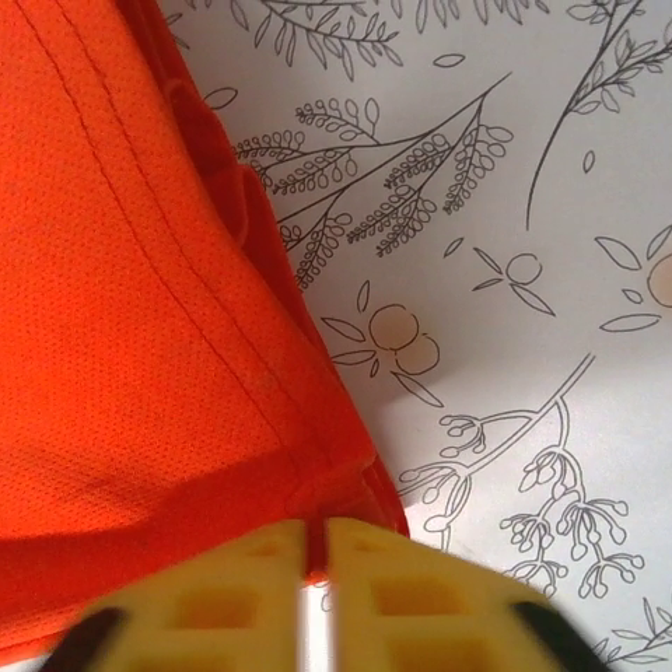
**How should I move, left or right, to get my gripper in line with the orange cloth at pixel (101, 392)?**
Easy: left.

**How far vertically does the orange cloth at pixel (101, 392) sit from the gripper's forward line, in the gripper's own frame in millimetres? Roughly is fine.**
That's 10 mm up, gripper frame.

**What is the depth value of the orange cloth at pixel (101, 392) in millimetres? Roughly is fine.**
I'd say 120 mm.

